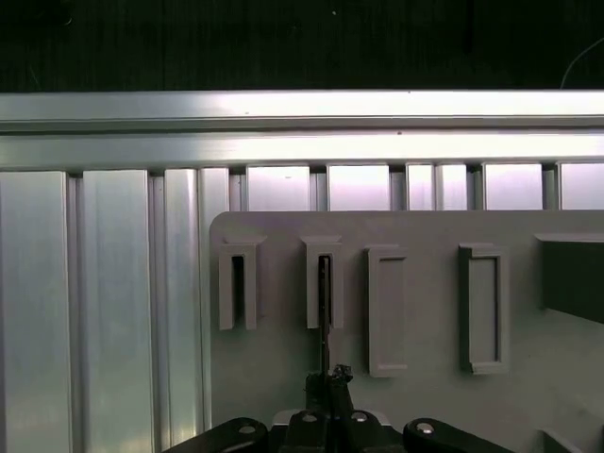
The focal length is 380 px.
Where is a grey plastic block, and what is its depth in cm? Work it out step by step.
Position in the image: (483, 261)
Endpoints: (484, 243), (484, 374)
Apparent size = 374 - 243 = 131 px
True size ≈ 6.0 cm
Depth = focal length · true size / apparent size = 380 · 6.0 / 131 = 17.4 cm
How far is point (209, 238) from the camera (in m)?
0.177
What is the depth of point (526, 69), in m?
1.017
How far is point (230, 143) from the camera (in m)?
0.183
